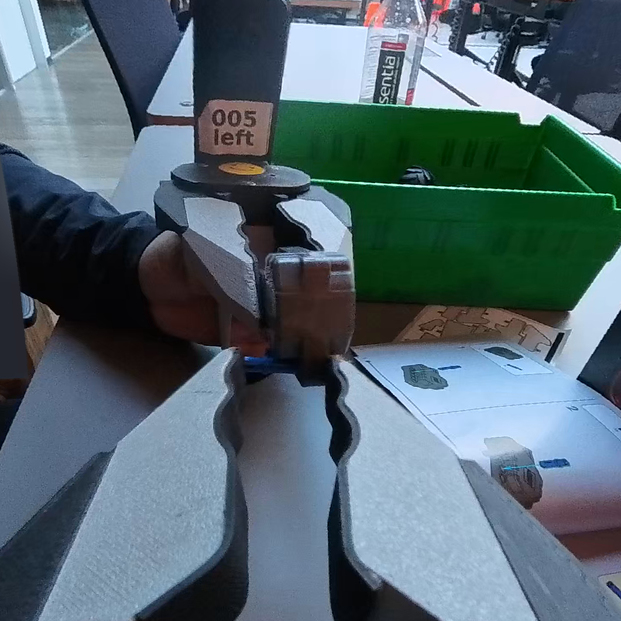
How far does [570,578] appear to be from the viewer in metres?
0.066

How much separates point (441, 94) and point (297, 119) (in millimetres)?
652

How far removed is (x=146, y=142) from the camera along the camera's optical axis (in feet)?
2.358

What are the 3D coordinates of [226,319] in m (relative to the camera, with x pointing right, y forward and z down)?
(-0.037, 0.207, 0.007)

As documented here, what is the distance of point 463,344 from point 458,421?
0.122 metres

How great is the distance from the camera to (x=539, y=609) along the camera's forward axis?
0.060 meters

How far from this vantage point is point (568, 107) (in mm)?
1576

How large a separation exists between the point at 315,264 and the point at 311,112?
418 millimetres

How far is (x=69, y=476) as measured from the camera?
9.74 inches

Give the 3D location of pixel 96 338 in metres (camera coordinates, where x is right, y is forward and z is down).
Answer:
(-0.161, 0.349, 0.025)

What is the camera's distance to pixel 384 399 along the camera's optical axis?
0.112m

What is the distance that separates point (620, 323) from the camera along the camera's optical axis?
0.939 feet

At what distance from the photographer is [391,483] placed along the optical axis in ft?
0.274

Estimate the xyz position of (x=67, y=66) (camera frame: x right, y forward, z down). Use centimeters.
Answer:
(-226.1, 483.3, -215.0)

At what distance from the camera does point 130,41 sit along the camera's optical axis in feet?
4.054
